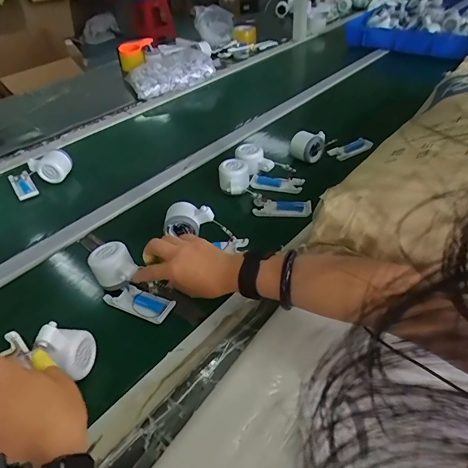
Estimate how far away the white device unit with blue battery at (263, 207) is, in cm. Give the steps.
Endpoints: (220, 164), (308, 216)
Real size ≈ 19.2 cm
Size in pixels = sqrt((308 - 220)^2 + (216 - 164)^2) = 102 px
Focal length ≈ 390 px
Distance from the camera = focal length * real size / size in pixels = 390 * 19.2 / 102 = 73.4 cm
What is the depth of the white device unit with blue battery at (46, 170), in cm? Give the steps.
Endpoints: (13, 189), (70, 157)
Real size ≈ 14.0 cm
Size in pixels = sqrt((70 - 13)^2 + (189 - 157)^2) = 65 px
Distance from the camera = focal length * real size / size in pixels = 390 * 14.0 / 65 = 84.0 cm
